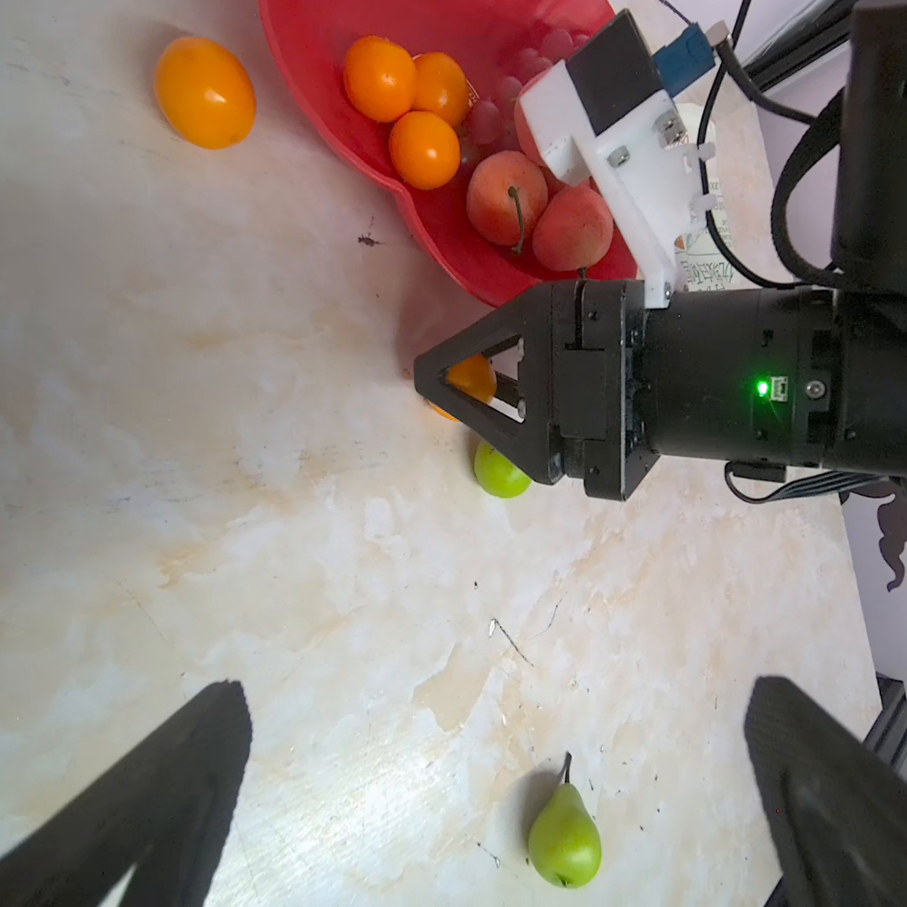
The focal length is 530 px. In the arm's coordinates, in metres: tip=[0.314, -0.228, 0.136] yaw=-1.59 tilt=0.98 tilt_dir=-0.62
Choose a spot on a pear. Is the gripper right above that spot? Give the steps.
Pear: pixel (566, 838)
Going straight down, the gripper lands at: (256, 653)
Gap right in the picture ≈ 0.134 m
Gap up in the picture ≈ -0.079 m
Picture right, in the arm's axes = (cos(yaw), sin(yaw)) = (cos(-1.59), sin(-1.59)) = (-0.019, -1.000)
Picture up, in the arm's axes = (-sin(yaw), cos(yaw)) = (1.000, -0.019)
Move = gap right * picture right + gap up * picture up = 0.134 * (-0.019, -1.000) + (-0.079) * (1.000, -0.019) = (-0.082, -0.132) m
Target = tip + move = (0.314, -0.228) + (-0.082, -0.132) = (0.232, -0.360) m
Distance to move = sqrt((-0.082)^2 + (-0.132)^2) = 0.155 m
Lined up (within 0.02 m)? 0.155 >= 0.02, so no
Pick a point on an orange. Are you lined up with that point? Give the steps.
Orange: pixel (475, 377)
Going straight down, the gripper lands at: (256, 653)
Gap right in the picture ≈ 0.075 m
Gap up in the picture ≈ 0.105 m
Picture right, in the arm's axes = (cos(yaw), sin(yaw)) = (cos(-1.59), sin(-1.59)) = (-0.019, -1.000)
Picture up, in the arm's axes = (-sin(yaw), cos(yaw)) = (1.000, -0.019)
Move = gap right * picture right + gap up * picture up = 0.075 * (-0.019, -1.000) + 0.105 * (1.000, -0.019) = (0.104, -0.077) m
Target = tip + move = (0.314, -0.228) + (0.104, -0.077) = (0.418, -0.305) m
Distance to move = sqrt(0.104^2 + (-0.077)^2) = 0.129 m
Lined up (within 0.02 m)? 0.129 >= 0.02, so no
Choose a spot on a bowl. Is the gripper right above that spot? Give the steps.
Bowl: pixel (317, 10)
Going straight down, the gripper lands at: (256, 653)
Gap right in the picture ≈ -0.012 m, ignoring height (the point only appears right of the landing spot because of the viewpoint)
Gap up in the picture ≈ 0.242 m
Picture right, in the arm's axes = (cos(yaw), sin(yaw)) = (cos(-1.59), sin(-1.59)) = (-0.019, -1.000)
Picture up, in the arm's axes = (-sin(yaw), cos(yaw)) = (1.000, -0.019)
Move = gap right * picture right + gap up * picture up = -0.012 * (-0.019, -1.000) + 0.242 * (1.000, -0.019) = (0.242, 0.007) m
Target = tip + move = (0.314, -0.228) + (0.242, 0.007) = (0.556, -0.221) m
Distance to move = sqrt(0.242^2 + 0.007^2) = 0.242 m
Lined up (within 0.02 m)? 0.242 >= 0.02, so no
